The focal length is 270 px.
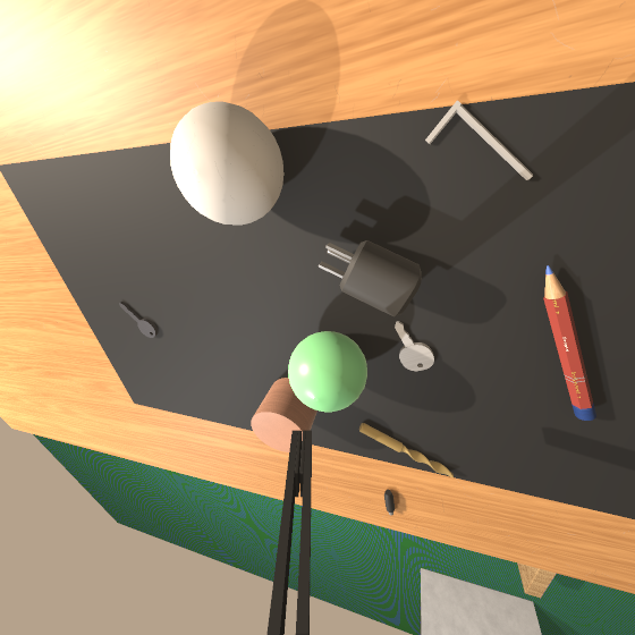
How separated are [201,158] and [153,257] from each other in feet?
0.471

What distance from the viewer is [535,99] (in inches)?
4.69

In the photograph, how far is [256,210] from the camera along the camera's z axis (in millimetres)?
141

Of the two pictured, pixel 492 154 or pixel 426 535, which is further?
pixel 426 535

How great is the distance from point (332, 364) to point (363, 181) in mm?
109

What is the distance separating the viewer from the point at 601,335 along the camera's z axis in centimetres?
15.8

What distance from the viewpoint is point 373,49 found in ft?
0.417

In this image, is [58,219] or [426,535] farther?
[426,535]

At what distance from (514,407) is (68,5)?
0.379 meters

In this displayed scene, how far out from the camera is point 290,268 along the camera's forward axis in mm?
196

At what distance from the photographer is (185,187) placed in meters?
0.130

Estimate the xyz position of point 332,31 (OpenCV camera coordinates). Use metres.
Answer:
(0.007, -0.135, 0.128)

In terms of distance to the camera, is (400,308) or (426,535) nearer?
(400,308)

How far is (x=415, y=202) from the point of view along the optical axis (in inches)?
6.00

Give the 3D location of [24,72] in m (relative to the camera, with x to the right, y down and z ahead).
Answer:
(-0.198, -0.166, 0.183)

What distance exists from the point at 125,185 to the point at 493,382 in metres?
0.306

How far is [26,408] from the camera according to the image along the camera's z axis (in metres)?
0.512
